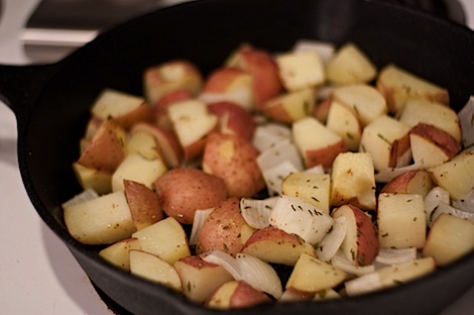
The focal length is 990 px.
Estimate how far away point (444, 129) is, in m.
0.589
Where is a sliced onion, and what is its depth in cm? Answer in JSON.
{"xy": [248, 271], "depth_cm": 51.4}
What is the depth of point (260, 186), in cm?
59.6
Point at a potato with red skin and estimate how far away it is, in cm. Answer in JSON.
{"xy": [189, 193], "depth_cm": 56.5}
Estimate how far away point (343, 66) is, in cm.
65.2
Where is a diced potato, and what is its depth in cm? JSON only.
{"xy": [100, 219], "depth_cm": 55.5}
